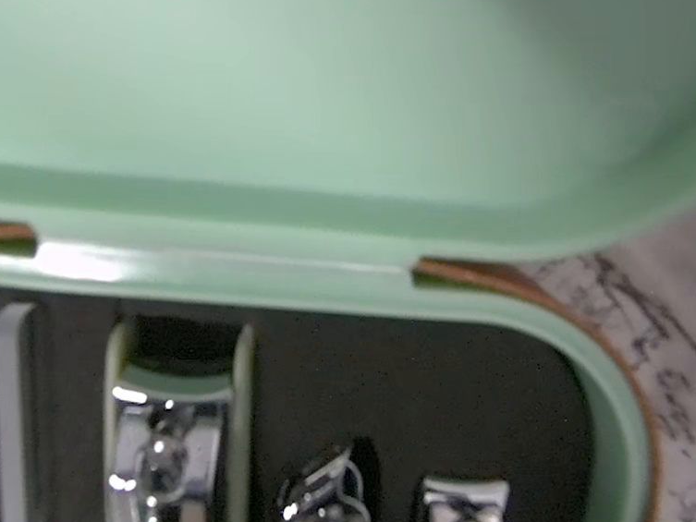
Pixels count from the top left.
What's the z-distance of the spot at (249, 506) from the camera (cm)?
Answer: Around 8.3 centimetres.
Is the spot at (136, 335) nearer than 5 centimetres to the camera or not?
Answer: No.
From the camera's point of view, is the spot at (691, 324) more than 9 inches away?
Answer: No.
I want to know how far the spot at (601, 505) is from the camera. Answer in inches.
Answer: About 3.2 inches from the camera.
